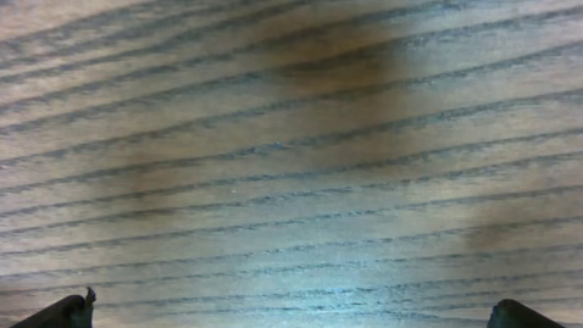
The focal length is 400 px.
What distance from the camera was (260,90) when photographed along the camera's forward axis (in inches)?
4.04

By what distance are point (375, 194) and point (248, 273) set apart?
1.79 inches

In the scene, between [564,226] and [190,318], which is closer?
[564,226]

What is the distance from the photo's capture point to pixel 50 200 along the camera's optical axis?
0.119 metres

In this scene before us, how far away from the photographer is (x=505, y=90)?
9.6 cm

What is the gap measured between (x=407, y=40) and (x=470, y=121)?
0.085 feet

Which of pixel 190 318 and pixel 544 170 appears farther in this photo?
pixel 190 318

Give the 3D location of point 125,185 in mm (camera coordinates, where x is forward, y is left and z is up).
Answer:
(115, 48, -6)

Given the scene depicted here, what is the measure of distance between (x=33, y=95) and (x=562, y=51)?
13.6 cm

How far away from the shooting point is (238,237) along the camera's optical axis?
0.116m

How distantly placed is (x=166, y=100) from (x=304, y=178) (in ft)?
0.139

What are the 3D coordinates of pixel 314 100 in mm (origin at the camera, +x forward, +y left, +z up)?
(102, -6, 16)

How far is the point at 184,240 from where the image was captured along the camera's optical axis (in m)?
0.119

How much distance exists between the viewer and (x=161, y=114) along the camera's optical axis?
0.107m

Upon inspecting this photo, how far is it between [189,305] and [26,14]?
94 millimetres

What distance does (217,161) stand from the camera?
0.110m

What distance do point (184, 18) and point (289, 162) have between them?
4.5cm

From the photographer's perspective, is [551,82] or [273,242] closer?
[551,82]

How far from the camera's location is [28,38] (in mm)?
105

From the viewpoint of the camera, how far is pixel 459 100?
0.322 ft

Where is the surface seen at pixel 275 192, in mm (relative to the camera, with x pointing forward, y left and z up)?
(111, 5, -8)
